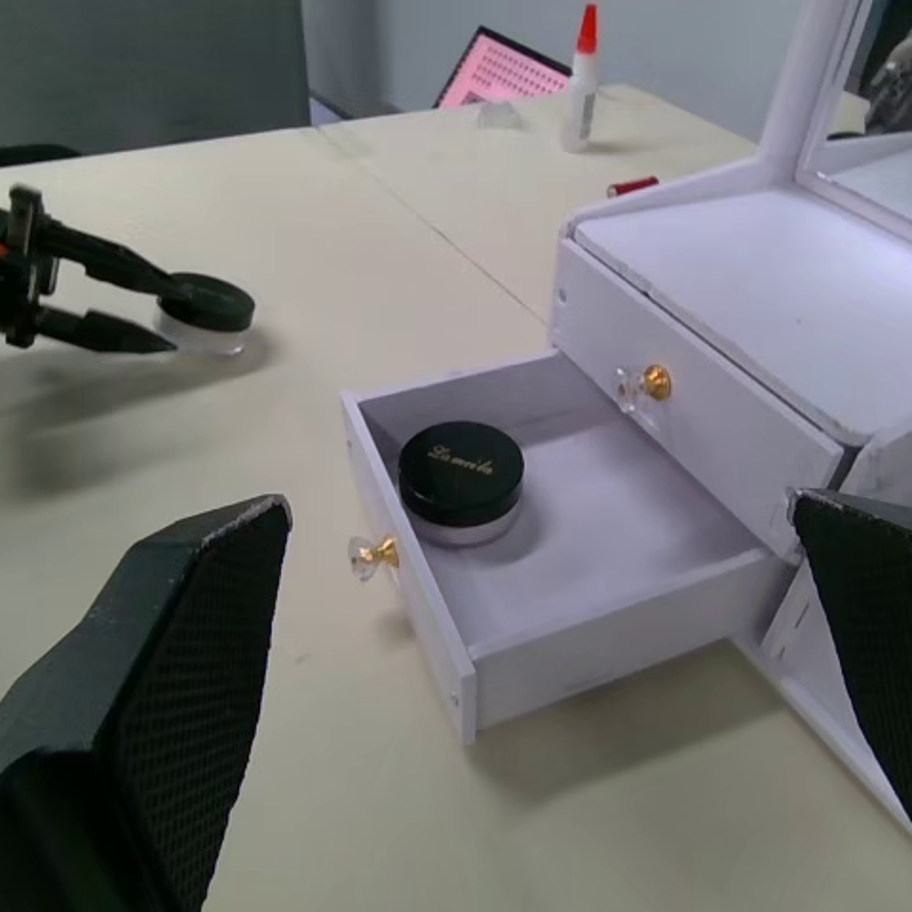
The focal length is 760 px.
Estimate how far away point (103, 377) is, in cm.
41.5
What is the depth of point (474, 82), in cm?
125.7
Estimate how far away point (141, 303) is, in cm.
47.2
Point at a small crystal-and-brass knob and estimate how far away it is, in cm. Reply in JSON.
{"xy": [369, 555], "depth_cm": 29.0}
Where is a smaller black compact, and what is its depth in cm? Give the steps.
Position in the image: (462, 466)
Endpoints: (461, 422), (461, 546)
Span in the image = 546 − 422 = 124 px
Real span ≈ 5.4 cm
Distance from the camera = focal length × real span / span in the image = 760 × 5.4 / 124 = 33.1 cm
